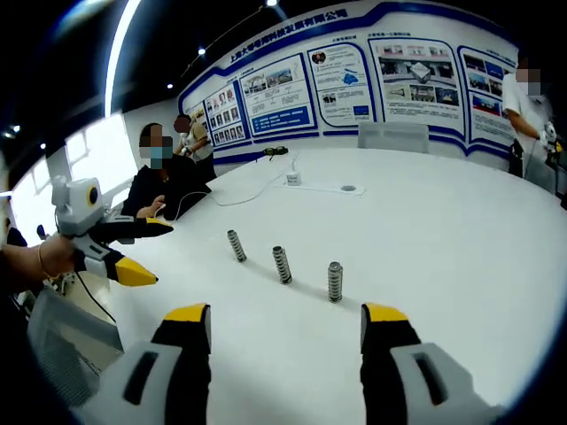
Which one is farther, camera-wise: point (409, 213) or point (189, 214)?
point (189, 214)
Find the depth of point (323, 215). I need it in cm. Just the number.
38.6
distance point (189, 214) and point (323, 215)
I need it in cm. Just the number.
42.7
